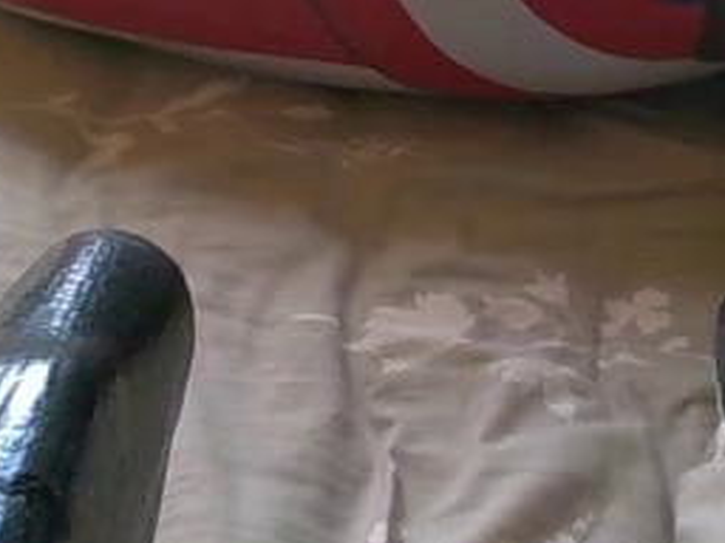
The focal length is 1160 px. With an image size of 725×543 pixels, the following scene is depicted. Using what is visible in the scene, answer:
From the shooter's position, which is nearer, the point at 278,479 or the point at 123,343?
the point at 123,343

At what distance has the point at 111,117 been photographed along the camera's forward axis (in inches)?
26.46

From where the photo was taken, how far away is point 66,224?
59.7 cm

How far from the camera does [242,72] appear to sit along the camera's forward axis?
714 millimetres

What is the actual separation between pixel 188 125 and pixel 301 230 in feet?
0.349

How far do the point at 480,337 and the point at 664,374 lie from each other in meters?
0.099

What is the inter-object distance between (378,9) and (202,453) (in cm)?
28.2

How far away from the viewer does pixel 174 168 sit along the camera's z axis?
2.122 feet

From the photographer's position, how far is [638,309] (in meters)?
0.625

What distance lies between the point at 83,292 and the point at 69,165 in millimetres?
567

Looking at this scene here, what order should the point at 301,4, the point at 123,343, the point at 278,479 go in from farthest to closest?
the point at 301,4 → the point at 278,479 → the point at 123,343

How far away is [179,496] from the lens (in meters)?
0.480

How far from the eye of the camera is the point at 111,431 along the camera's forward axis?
0.077m

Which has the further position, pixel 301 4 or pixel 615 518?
pixel 301 4

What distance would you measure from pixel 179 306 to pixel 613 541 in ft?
1.443

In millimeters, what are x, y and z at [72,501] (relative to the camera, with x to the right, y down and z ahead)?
(-17, 13, 67)

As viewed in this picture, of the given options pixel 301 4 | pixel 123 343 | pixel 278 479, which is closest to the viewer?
pixel 123 343

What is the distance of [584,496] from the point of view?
1.710ft

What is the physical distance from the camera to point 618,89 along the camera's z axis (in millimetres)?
707

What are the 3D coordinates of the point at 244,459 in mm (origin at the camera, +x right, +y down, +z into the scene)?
(-51, 83, 503)

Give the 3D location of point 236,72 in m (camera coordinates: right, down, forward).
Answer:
(-0.078, -0.125, 0.714)

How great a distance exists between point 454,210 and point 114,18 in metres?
0.234

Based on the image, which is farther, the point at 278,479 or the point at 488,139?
the point at 488,139
